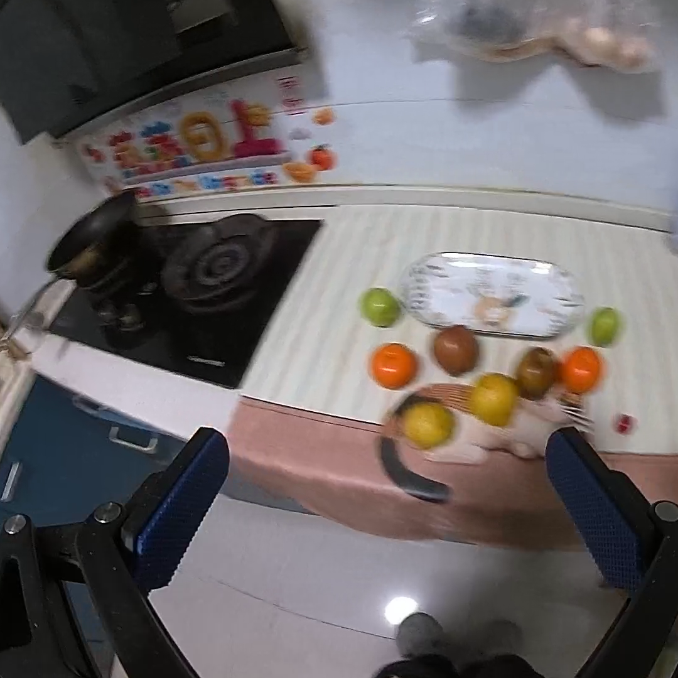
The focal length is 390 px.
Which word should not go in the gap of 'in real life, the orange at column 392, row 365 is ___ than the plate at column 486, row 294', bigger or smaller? Bigger
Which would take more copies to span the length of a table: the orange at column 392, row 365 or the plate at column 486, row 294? The orange
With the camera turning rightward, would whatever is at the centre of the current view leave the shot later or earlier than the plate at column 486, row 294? Earlier
